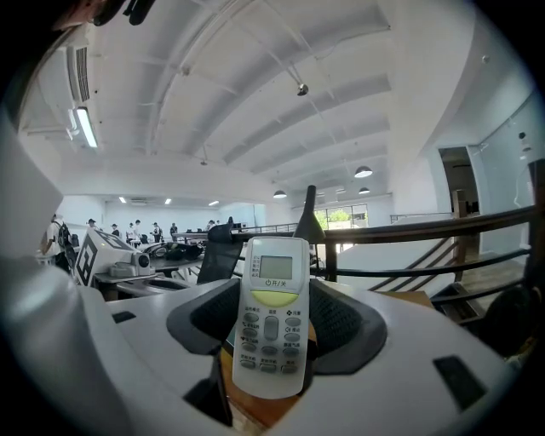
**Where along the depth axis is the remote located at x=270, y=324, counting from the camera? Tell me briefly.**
About 0.07 m.

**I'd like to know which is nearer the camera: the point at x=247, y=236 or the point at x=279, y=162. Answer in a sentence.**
The point at x=247, y=236 is closest.

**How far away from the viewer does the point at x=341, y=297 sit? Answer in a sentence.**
The camera is 0.06 m from the point at x=341, y=297.

